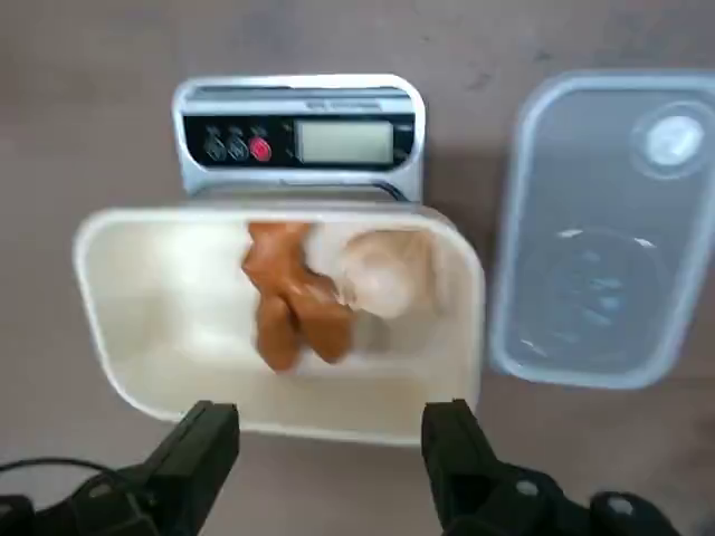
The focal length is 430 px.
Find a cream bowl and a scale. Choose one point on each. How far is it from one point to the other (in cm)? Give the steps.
Cream bowl: at (179, 379), depth ≈ 25.8 cm
Scale: at (303, 127), depth ≈ 24.6 cm
Offset across the image ≈ 16.5 cm
Depth offset = 25.8 - 24.6 = 1.2 cm
Distance = √(offset across the image² + depth offset²) = √(16.5² + 1.2²) = 16.5 cm
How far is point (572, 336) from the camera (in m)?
0.28
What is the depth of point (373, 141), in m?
0.24
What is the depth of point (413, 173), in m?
0.24
